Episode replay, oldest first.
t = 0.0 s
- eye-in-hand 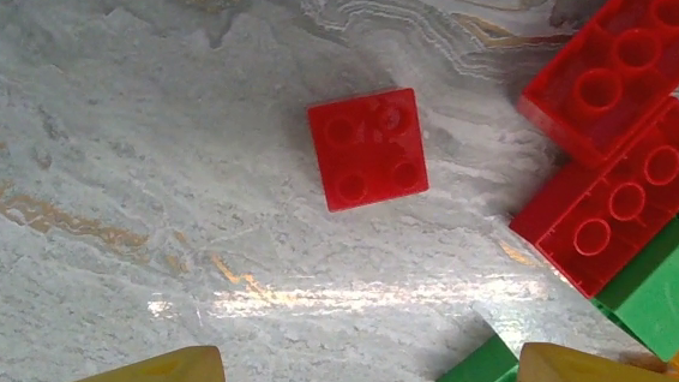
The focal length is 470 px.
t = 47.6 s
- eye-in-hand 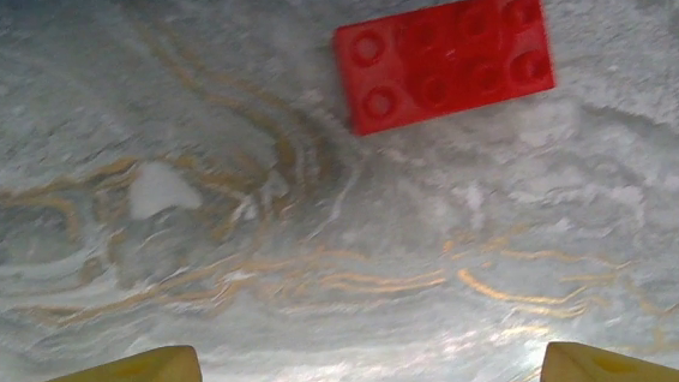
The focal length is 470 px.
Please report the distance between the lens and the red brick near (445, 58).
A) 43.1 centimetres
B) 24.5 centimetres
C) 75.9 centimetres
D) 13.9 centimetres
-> D) 13.9 centimetres
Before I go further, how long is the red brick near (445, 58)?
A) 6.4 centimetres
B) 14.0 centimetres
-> A) 6.4 centimetres
